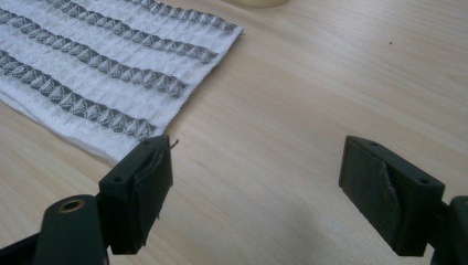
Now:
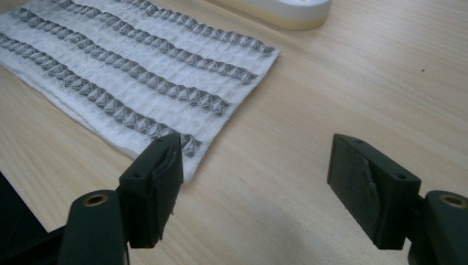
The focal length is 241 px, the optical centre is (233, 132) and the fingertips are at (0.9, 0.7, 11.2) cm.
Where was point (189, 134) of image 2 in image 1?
[143, 119]
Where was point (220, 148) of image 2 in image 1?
[178, 132]
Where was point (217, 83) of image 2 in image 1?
[175, 63]
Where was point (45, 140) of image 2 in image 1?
out of view
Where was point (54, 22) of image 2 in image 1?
out of view
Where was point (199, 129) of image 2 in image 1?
[154, 113]
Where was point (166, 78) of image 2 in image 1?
[119, 62]
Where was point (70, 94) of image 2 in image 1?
[10, 82]
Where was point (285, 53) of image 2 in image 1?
[248, 30]
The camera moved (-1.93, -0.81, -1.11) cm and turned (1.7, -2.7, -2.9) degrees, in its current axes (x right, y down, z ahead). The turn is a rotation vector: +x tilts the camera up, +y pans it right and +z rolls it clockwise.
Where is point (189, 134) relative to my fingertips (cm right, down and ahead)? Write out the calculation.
Same point in image 1: (143, 119)
Lens distortion: small
Corrected for the turn = (143, 119) rotated by (-1.7, 2.7, 2.9) degrees = (156, 122)
Shift in x = 156 − 189 = -33 px
Pixels from centre = 156 − 233 = -77 px
Depth = (focal length × move right − pixels from centre × move ahead) / shift = (241 × (-1.93) − (-77) × (-1.11)) / (-33) = (-465.13 − 85.47) / (-33) = -550.6 / (-33) = 16.7 cm
Right of the camera = (x − centre x) × depth / focal length = (189 − 233) × 16.7 / 241 = -3.0 cm
Down from the camera = (y − centre y) × depth / focal length = (134 − 132) × 16.7 / 241 = 0.1 cm
From the fingertips = (right, down, depth) − fingertips = (-3.0, 0.1, 16.7) − (0.9, 0.7, 11.2) = (-3.9, -0.6, 5.5) cm
Between the fingers? no
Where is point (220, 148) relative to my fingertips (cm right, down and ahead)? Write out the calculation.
Same point in image 1: (178, 132)
Lens distortion: small
Corrected for the turn = (178, 132) rotated by (-1.7, 2.7, 2.9) degrees = (190, 137)
Shift in x = 190 − 220 = -30 px
Pixels from centre = 190 − 233 = -43 px
Depth = (focal length × move right − pixels from centre × move ahead) / shift = (241 × (-1.93) − (-43) × (-1.11)) / (-30) = (-465.13 − 47.73) / (-30) = -512.86 / (-30) = 17.1 cm
Right of the camera = (x − centre x) × depth / focal length = (220 − 233) × 17.1 / 241 = -0.9 cm
Down from the camera = (y − centre y) × depth / focal length = (148 − 132) × 17.1 / 241 = 1.1 cm
From the fingertips = (right, down, depth) − fingertips = (-0.9, 1.1, 17.1) − (0.9, 0.7, 11.2) = (-1.8, 0.4, 5.9) cm
Between the fingers? no
